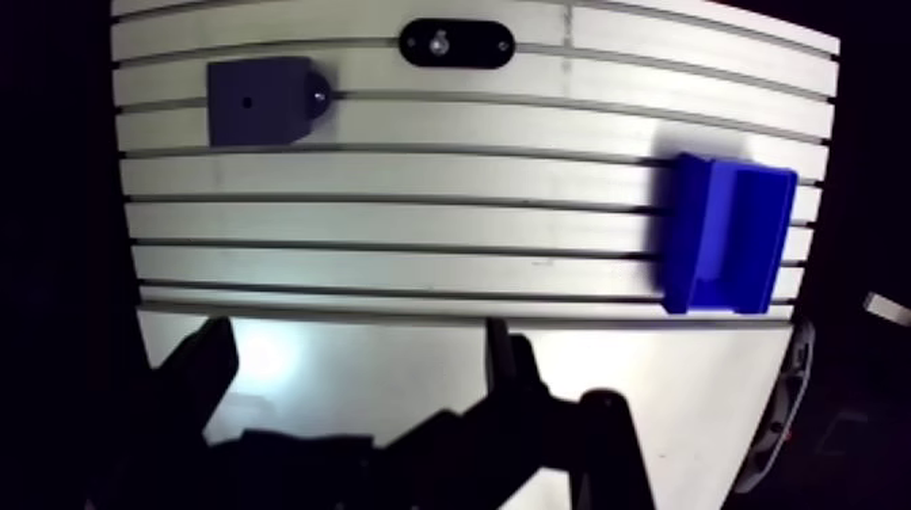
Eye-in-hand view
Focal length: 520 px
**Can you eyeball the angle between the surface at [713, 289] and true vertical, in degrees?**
23

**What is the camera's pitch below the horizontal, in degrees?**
71

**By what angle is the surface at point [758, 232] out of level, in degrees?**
79

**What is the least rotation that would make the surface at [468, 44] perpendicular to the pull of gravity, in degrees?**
5

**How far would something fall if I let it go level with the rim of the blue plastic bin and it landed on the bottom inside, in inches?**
3

